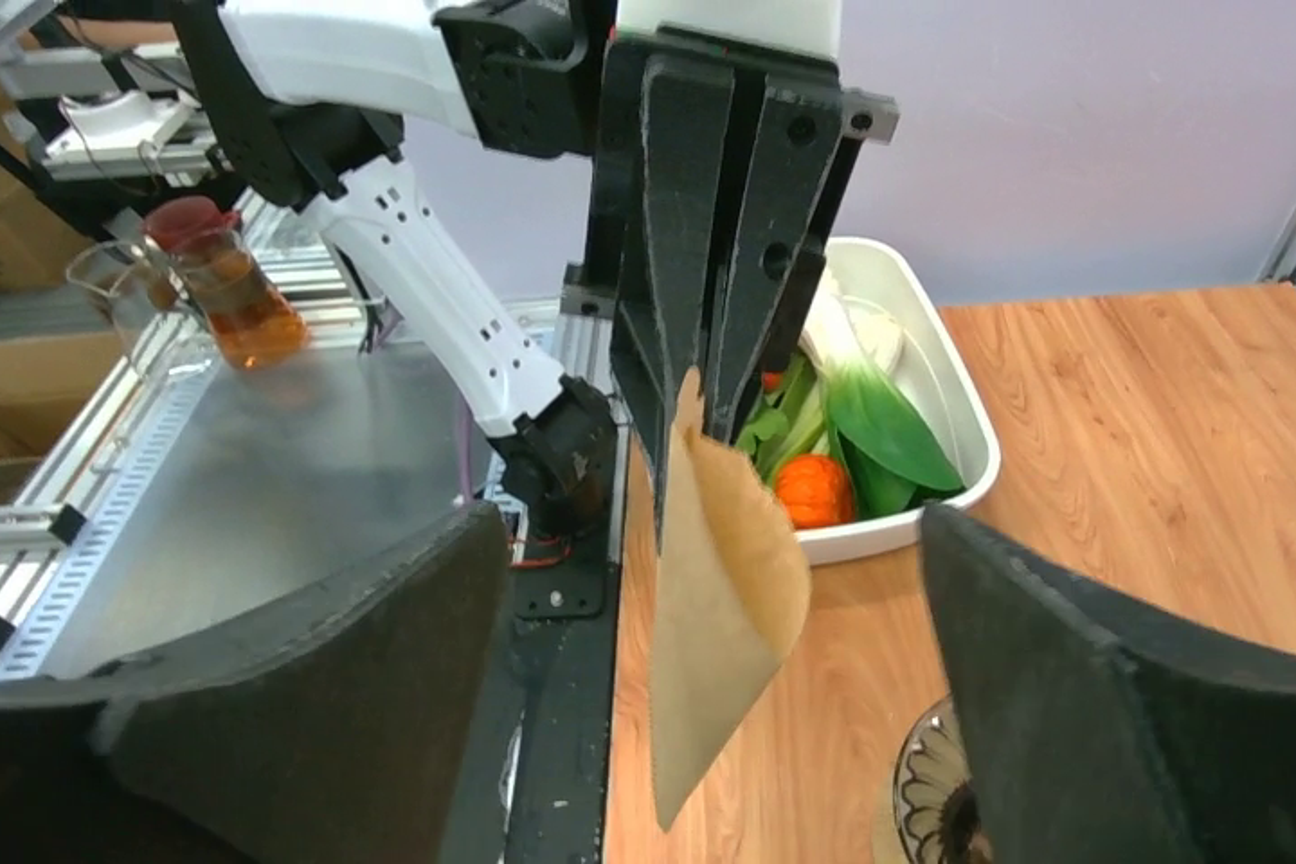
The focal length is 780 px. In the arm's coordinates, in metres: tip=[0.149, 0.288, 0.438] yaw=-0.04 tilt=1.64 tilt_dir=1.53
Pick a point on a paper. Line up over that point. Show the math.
Paper: pixel (731, 575)
Where the gripper would land: (690, 520)
Offset right in the image ≈ 0.007 m
Offset up in the image ≈ -0.011 m
Image right, in the arm's axes = (cos(yaw), sin(yaw)) = (cos(-0.04), sin(-0.04)) = (0.999, -0.040)
Image up, in the arm's axes = (-sin(yaw), cos(yaw)) = (0.040, 0.999)
Move = offset right × image right + offset up × image up = 0.007 × (0.999, -0.040) + (-0.011) × (0.040, 0.999) = (0.007, -0.011) m
Goal = tip + move = (0.149, 0.288) + (0.007, -0.011) = (0.156, 0.277) m
Length of the move = √(0.007² + (-0.011)²) = 0.013 m
Lined up already (within 0.02 m)? 0.013 < 0.02, so yes
